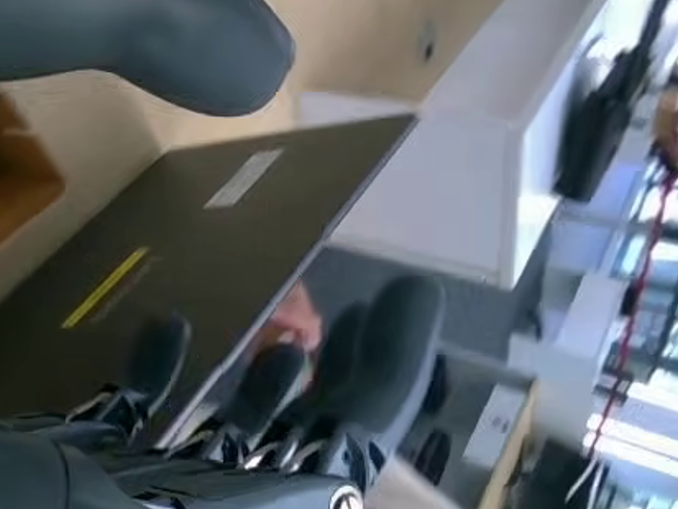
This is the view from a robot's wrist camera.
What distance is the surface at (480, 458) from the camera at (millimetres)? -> about 2896 mm
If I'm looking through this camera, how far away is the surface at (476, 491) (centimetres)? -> about 287.6 cm
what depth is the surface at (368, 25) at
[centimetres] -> about 90.5 cm
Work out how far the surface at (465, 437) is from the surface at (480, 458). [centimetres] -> about 15.7 cm
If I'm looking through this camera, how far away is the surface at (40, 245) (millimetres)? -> about 508 mm
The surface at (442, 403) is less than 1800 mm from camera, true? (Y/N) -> N
